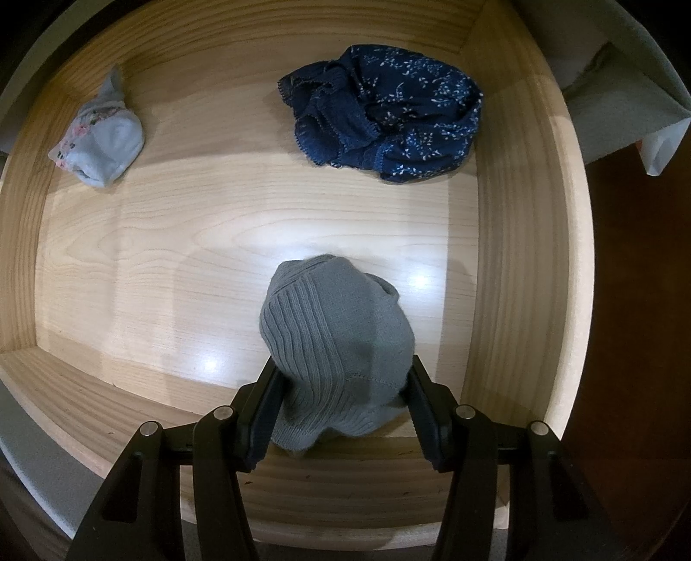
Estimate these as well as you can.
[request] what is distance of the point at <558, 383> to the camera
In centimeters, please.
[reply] 6.5 centimeters.
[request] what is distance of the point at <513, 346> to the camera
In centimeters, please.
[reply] 9.4 centimeters.
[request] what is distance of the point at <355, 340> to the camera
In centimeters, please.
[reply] 8.5 centimeters.
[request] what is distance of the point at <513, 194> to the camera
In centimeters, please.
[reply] 9.8 centimeters.
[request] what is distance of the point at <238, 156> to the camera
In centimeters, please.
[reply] 12.0 centimeters.
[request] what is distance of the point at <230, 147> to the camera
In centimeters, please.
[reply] 11.9 centimeters.
